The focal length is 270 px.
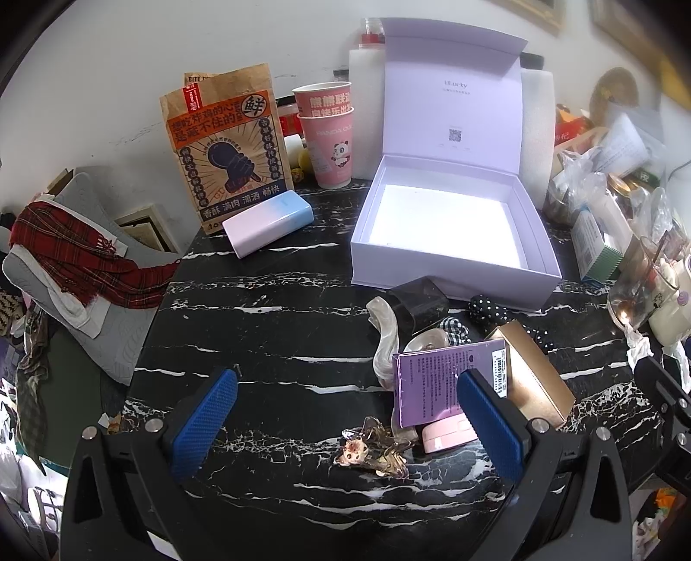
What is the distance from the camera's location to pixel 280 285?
299mm

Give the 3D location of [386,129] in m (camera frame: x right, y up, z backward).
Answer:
(0.066, 0.254, -0.354)

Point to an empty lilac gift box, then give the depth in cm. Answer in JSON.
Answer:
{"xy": [449, 270], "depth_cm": 23.7}

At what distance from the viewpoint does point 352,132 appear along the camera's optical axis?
367 millimetres

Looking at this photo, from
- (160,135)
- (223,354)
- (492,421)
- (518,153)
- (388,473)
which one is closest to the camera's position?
(492,421)

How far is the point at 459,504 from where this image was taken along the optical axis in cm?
14.3

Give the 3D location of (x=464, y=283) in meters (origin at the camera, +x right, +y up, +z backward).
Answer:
(0.120, 0.009, -0.243)

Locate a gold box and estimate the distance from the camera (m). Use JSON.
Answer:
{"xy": [534, 376], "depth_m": 0.154}

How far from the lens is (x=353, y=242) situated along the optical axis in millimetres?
247

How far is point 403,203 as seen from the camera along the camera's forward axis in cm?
37.4

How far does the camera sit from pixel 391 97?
325 mm

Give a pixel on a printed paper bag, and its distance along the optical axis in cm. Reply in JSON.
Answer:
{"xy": [225, 143], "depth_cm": 29.0}

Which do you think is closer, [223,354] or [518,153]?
[223,354]

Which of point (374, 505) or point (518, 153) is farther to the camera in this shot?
point (518, 153)

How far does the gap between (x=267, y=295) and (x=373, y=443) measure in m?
0.196

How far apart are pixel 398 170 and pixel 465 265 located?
0.234 m

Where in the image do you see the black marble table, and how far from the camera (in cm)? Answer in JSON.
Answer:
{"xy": [268, 319], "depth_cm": 27.1}

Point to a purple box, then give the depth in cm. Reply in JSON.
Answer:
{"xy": [436, 384], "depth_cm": 16.0}

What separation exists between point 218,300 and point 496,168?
439 mm

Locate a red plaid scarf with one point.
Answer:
(74, 255)

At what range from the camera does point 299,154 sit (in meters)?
0.448

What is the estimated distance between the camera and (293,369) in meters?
0.235

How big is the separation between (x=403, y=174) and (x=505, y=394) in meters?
0.351
